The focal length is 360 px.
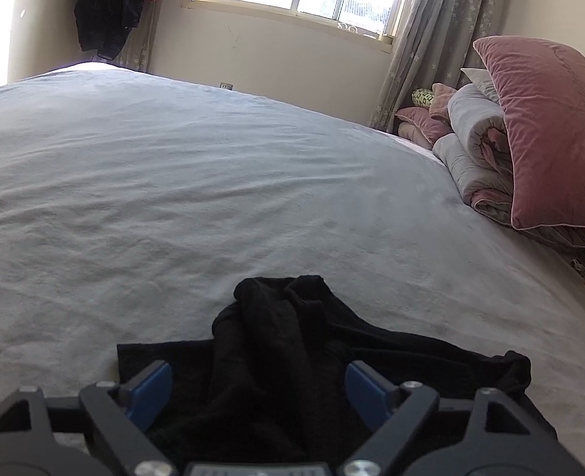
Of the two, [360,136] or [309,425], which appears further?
[360,136]

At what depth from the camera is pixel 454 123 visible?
1.06 m

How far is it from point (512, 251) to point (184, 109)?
33.84 inches

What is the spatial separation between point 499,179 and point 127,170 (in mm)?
845

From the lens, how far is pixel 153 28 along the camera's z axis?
2.05 metres

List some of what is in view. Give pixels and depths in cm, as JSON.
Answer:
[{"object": "black garment", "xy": [284, 356], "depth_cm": 22.4}, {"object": "grey bed sheet", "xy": [118, 212], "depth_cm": 36.3}]

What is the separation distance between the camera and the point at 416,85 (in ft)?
6.73

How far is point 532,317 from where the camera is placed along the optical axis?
437 millimetres

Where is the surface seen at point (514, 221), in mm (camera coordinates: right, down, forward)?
(508, -53, 702)

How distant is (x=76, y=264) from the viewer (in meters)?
0.28

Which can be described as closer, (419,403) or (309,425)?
(419,403)

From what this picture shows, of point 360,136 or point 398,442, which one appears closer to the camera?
point 398,442

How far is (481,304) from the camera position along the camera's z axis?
424mm

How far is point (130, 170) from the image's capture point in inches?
18.28

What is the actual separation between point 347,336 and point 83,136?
564 mm

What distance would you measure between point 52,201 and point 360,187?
0.52 metres

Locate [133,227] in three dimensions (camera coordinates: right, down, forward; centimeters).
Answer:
(-16.6, -1.4, 34.8)

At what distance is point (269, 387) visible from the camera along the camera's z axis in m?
0.21
